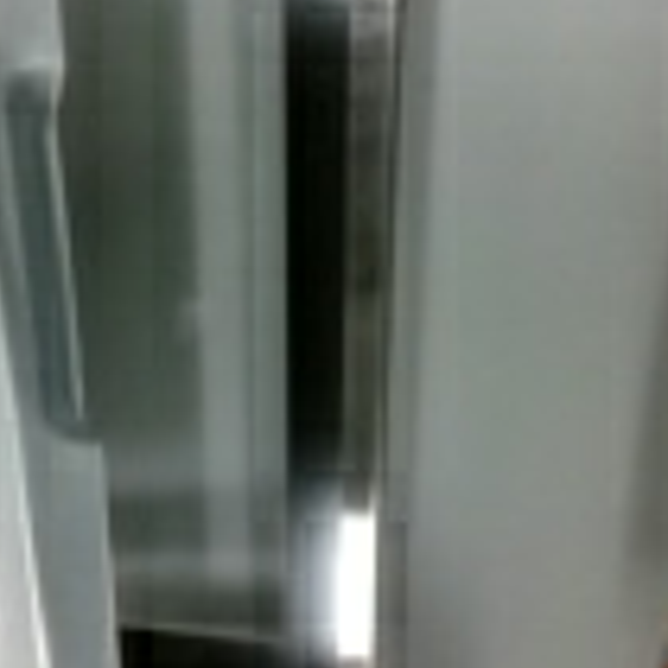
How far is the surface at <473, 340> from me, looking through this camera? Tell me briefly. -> 33.0 centimeters or so.
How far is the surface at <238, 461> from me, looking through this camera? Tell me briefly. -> 33.6 centimeters or so.
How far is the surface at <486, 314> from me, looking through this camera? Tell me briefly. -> 32.7 centimeters or so.
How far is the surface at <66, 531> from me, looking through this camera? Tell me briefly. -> 28.9 centimeters or so.
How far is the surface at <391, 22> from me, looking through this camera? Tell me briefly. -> 24.8 centimeters or so.
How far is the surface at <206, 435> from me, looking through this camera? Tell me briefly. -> 33.5 centimeters or so.
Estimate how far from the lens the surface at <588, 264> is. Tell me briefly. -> It's roughly 31.9 centimeters from the lens.
